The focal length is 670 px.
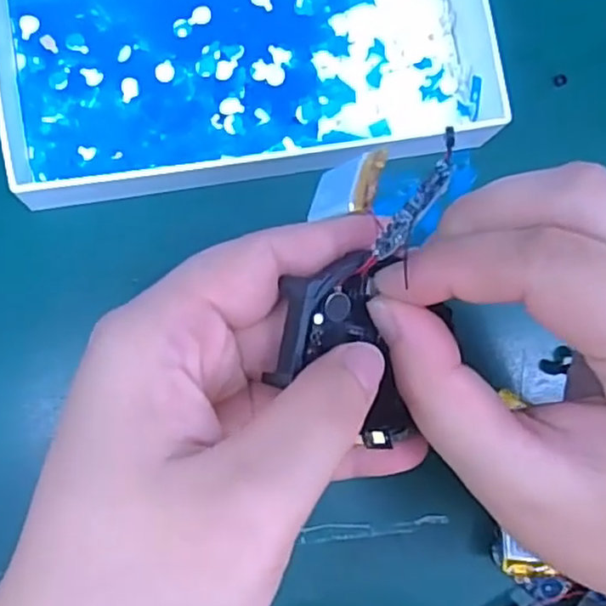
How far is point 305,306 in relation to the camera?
0.165m

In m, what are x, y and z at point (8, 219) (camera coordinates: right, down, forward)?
(-0.307, -0.087, 0.672)

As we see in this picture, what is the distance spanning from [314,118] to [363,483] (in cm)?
13.5

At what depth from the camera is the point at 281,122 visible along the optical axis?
250mm

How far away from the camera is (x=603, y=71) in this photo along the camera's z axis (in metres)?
0.281

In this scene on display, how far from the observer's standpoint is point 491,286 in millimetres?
155

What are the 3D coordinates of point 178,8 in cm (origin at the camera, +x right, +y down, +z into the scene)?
(-4.8, -11.3, 25.0)

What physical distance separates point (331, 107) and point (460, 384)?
0.425 ft

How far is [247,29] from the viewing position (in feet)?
0.826

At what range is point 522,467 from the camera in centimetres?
16.1

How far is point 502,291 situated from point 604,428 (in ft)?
0.122

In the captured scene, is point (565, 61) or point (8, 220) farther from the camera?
point (8, 220)

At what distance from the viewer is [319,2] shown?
256 millimetres

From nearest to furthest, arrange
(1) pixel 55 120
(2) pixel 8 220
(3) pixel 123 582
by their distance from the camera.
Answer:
(3) pixel 123 582 < (1) pixel 55 120 < (2) pixel 8 220

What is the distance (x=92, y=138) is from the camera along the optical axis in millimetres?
242

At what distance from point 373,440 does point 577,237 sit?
6.8 centimetres

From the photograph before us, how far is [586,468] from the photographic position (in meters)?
0.156

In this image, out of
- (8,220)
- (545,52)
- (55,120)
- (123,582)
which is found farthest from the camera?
(8,220)

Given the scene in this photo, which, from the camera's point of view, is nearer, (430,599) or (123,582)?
(123,582)

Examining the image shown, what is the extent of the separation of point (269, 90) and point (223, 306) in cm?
12.3

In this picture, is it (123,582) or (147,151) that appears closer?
(123,582)

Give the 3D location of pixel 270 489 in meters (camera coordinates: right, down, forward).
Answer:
(-0.007, 0.038, 0.135)

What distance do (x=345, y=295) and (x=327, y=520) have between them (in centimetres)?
10.1
